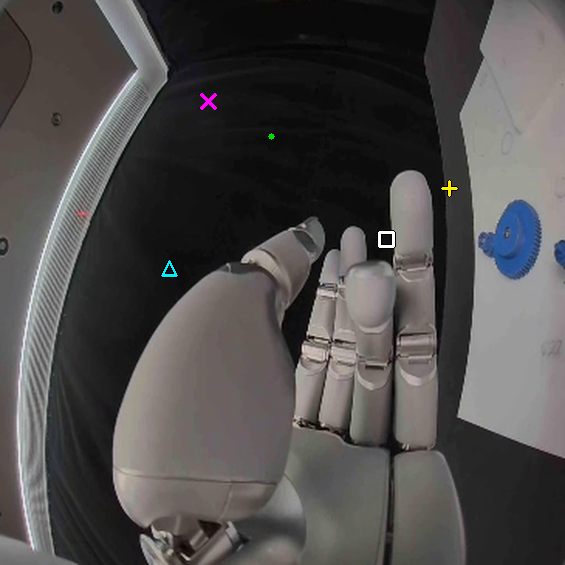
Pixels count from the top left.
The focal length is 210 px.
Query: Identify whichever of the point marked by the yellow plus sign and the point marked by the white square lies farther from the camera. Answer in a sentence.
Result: The point marked by the white square is further away.
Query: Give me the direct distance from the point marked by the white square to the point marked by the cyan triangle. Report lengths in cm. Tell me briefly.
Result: Estimated: 72.2 cm.
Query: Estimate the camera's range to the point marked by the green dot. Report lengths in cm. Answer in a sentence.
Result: The camera is 76.2 cm from the point marked by the green dot.
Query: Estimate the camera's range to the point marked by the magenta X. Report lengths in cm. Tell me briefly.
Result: Estimated at 94.4 cm.
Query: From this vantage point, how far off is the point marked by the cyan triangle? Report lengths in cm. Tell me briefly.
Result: Depth: 69.6 cm.
